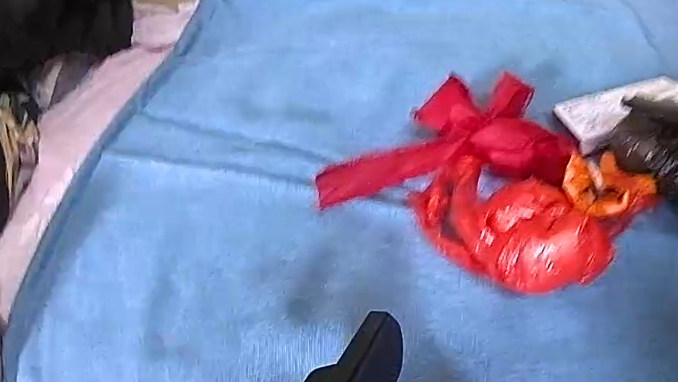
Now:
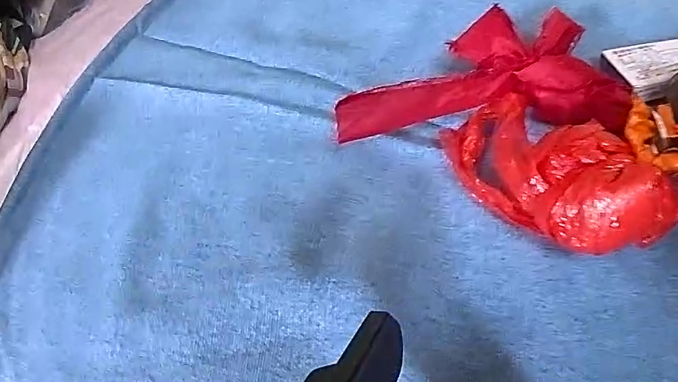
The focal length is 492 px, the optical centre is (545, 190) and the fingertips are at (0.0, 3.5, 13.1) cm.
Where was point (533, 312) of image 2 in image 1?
[490, 346]
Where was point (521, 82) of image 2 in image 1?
[475, 145]
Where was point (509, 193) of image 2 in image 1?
[466, 245]
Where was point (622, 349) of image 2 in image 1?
[569, 375]
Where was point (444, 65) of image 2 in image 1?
[412, 131]
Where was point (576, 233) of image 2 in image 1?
[519, 277]
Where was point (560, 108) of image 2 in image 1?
[510, 165]
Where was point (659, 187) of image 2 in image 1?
[587, 234]
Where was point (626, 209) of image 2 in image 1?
[559, 254]
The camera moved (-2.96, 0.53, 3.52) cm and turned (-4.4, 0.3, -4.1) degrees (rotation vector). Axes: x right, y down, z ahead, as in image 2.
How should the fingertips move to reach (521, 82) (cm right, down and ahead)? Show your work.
Match in image 1: (475, 145)
Lens distortion: small
With the camera's turn undone = (475, 145) rotated by (4.4, -0.3, 4.1) degrees = (476, 101)
Parallax in x = 476 − 521 = -45 px
Pixels from centre = 476 − 545 = -69 px
Depth = (focal length × move right − pixels from centre × move ahead) ÷ parallax = (492 × (-2.96) − (-69) × 3.52) ÷ (-45) = (-1456.32 − (-242.88)) ÷ (-45) = -1213.44 ÷ (-45) = 27.0 cm
Right of the camera ≈ -1.4 cm
Down from the camera ≈ -6.1 cm
From the fingertips = (right, down, depth) − fingertips = (-1.4, -6.1, 27.0) − (0.0, 3.5, 13.1) = (-1.4, -9.6, 13.9) cm
Between the fingers? no
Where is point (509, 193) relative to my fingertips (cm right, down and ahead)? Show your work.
Match in image 1: (466, 245)
Lens distortion: small
With the camera's turn undone = (466, 245) rotated by (4.4, -0.3, 4.1) degrees = (461, 201)
Parallax in x = 461 − 509 = -48 px
Pixels from centre = 461 − 545 = -84 px
Depth = (focal length × move right − pixels from centre × move ahead) ÷ parallax = (492 × (-2.96) − (-84) × 3.52) ÷ (-48) = (-1456.32 − (-295.68)) ÷ (-48) = -1160.64 ÷ (-48) = 24.2 cm
Right of the camera = (x − centre x) × depth ÷ focal length = (509 − 545) × 24.2 ÷ 492 = -1.8 cm
Down from the camera = (y − centre y) × depth ÷ focal length = (193 − 190) × 24.2 ÷ 492 = 0.1 cm
From the fingertips = (right, down, depth) − fingertips = (-1.8, 0.1, 24.2) − (0.0, 3.5, 13.1) = (-1.8, -3.4, 11.1) cm
Between the fingers? no
